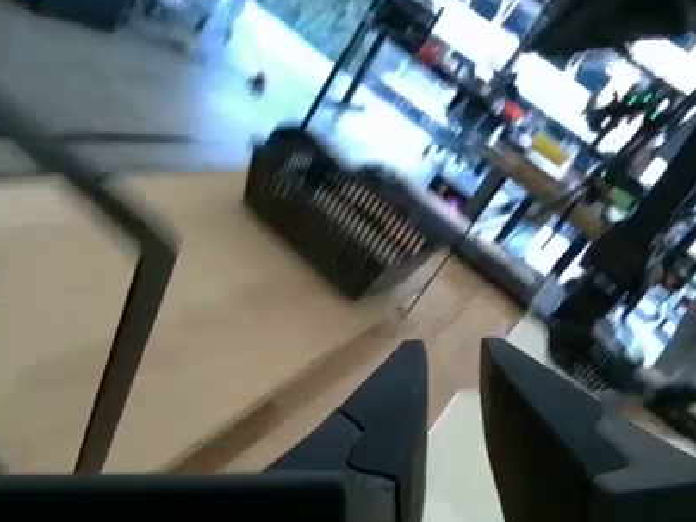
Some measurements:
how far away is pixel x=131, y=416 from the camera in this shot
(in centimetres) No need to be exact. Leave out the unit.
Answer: 26
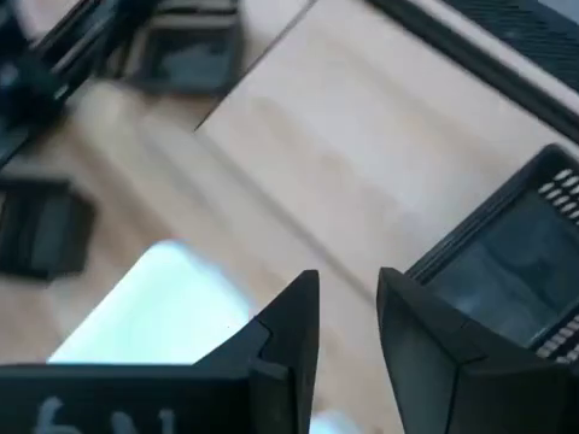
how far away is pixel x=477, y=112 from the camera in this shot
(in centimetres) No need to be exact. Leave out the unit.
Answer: 32
